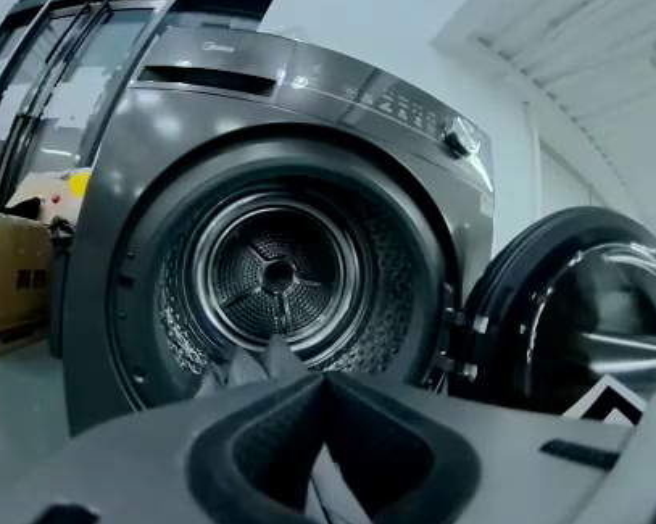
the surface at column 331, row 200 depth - 73.8 centimeters
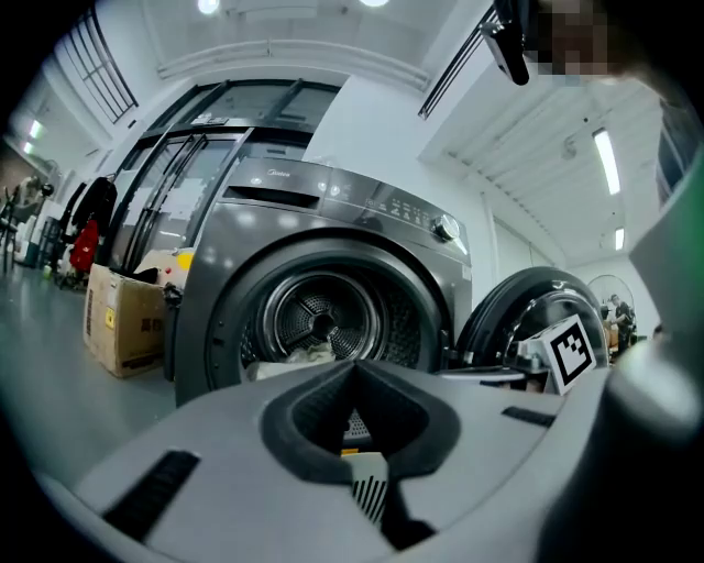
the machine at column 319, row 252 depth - 28.0 centimeters
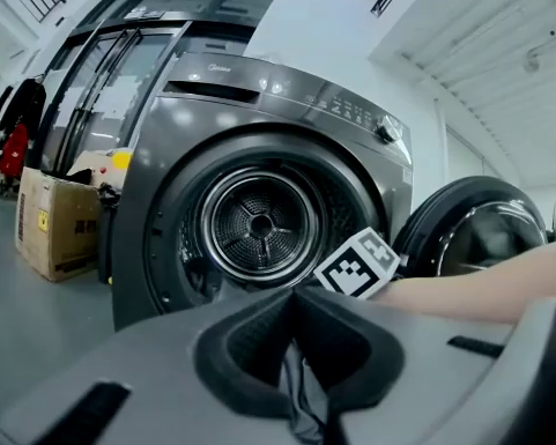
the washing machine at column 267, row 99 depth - 26.4 centimeters
